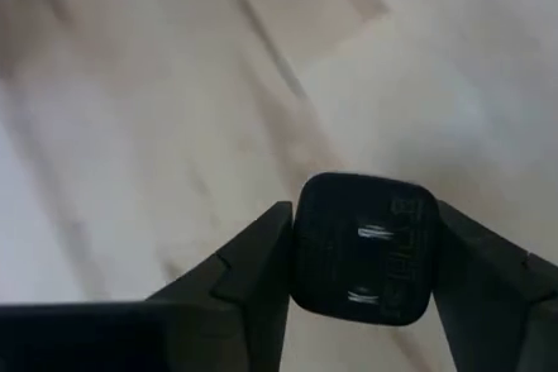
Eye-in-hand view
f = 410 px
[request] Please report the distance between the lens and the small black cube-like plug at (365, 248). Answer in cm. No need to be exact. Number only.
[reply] 9
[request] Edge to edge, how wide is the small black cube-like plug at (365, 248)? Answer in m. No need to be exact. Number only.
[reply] 0.03
